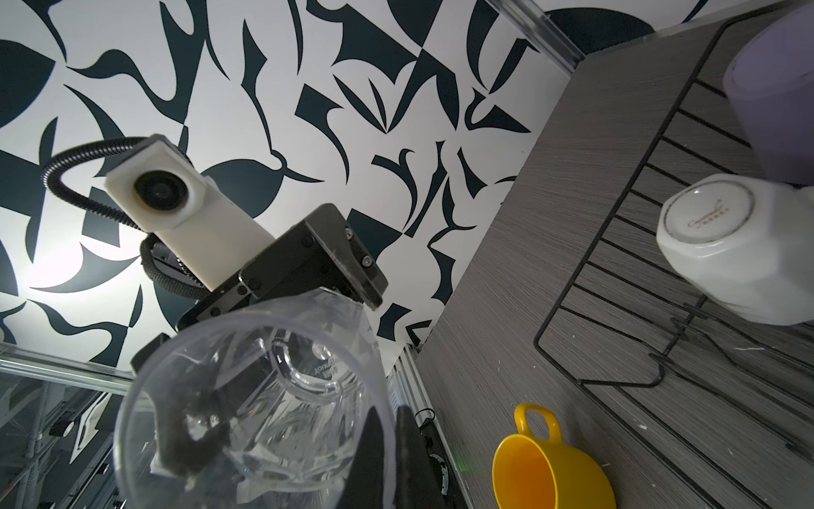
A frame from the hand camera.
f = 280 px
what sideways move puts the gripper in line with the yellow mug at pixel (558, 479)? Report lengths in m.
right by 0.151
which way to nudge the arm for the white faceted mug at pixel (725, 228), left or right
right
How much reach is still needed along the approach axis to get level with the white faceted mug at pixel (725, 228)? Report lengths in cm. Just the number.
10.9
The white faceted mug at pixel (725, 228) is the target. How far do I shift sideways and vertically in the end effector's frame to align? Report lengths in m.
right by 0.212, up by 0.022
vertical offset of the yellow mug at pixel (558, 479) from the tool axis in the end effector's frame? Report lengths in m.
down by 0.197
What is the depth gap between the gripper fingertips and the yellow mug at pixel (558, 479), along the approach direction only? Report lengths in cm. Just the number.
8.6
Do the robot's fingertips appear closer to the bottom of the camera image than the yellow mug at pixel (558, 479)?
no
